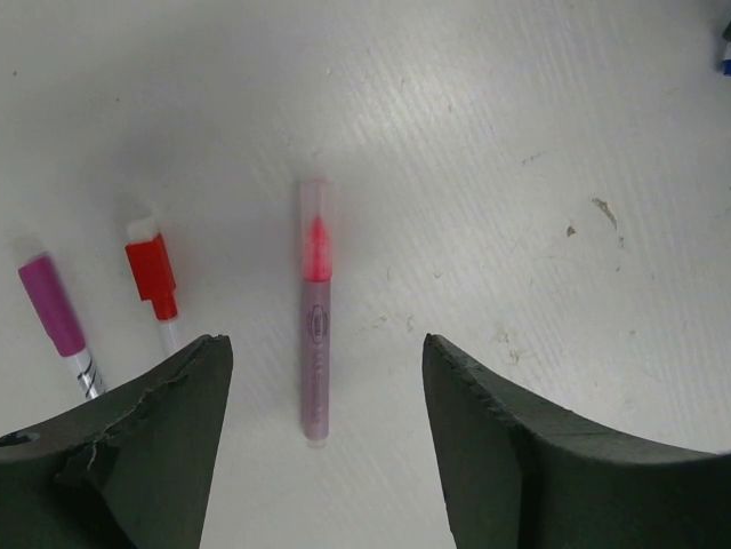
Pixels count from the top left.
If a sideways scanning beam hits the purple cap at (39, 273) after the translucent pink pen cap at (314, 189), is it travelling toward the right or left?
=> Left
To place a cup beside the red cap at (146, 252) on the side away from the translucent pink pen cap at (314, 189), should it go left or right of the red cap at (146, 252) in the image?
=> Left
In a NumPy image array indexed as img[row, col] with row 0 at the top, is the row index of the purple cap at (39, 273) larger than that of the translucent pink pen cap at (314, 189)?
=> Yes
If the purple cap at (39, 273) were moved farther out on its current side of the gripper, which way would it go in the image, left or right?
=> Left
